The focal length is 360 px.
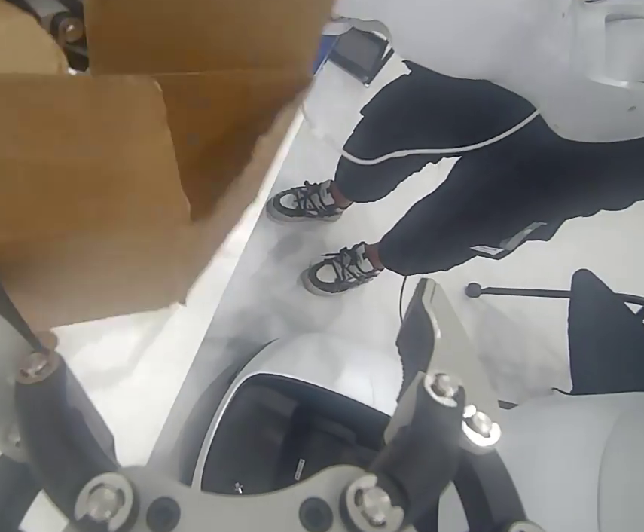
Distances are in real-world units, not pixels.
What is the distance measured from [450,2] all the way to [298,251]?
3.527 ft

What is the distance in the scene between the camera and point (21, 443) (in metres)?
0.056

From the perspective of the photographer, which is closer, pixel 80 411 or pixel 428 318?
pixel 80 411

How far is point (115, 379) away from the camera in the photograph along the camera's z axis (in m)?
0.285

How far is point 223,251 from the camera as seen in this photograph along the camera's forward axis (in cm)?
38.8

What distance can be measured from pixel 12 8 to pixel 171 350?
0.287 m

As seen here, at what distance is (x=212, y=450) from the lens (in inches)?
26.57

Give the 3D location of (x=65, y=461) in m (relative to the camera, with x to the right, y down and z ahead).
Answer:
(-0.045, 0.035, 0.055)

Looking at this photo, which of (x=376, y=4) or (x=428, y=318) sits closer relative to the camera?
(x=428, y=318)

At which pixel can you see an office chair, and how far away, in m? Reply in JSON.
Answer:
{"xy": [619, 335], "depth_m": 1.237}

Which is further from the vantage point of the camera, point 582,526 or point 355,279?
point 355,279

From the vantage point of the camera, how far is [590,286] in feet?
4.238

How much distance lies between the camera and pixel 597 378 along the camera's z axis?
3.688 feet

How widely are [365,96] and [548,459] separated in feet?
6.200

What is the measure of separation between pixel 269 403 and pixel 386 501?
768mm

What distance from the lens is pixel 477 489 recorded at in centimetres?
8.5

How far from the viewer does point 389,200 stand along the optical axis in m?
1.627

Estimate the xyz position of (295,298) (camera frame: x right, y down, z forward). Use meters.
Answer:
(-0.088, 0.109, 1.210)
